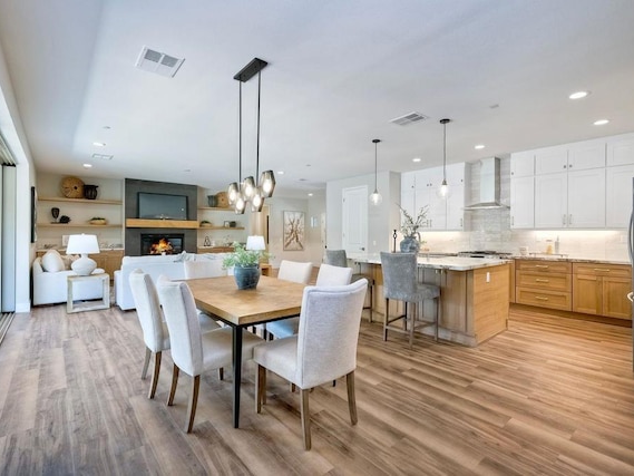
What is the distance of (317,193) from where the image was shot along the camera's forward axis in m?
10.6

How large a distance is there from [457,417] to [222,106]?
347 centimetres

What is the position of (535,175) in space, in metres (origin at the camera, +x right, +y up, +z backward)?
(3.44, 0.98, -5.16)

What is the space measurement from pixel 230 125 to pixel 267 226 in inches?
277

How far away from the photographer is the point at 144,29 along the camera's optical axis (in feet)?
7.18

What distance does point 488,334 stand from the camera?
375 centimetres

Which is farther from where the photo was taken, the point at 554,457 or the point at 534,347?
the point at 534,347

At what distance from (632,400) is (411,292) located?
178 cm

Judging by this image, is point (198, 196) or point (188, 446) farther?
point (198, 196)

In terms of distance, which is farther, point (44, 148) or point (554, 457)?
point (44, 148)

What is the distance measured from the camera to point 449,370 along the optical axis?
289 cm

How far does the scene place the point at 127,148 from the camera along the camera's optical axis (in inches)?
206

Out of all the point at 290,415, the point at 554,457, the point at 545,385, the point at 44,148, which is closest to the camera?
the point at 554,457

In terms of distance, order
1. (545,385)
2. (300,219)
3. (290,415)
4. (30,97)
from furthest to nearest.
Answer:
(300,219) → (30,97) → (545,385) → (290,415)

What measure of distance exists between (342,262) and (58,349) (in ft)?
10.7

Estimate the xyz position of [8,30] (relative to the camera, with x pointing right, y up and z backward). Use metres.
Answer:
(-2.05, 1.38, -2.21)

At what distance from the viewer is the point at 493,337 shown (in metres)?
3.82

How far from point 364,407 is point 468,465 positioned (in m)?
0.73

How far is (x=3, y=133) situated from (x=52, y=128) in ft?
2.14

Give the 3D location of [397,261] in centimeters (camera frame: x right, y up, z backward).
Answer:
(85, -25, -349)

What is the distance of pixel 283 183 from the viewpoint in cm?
845

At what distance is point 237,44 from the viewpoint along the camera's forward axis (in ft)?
7.66

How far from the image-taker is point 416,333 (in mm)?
3925
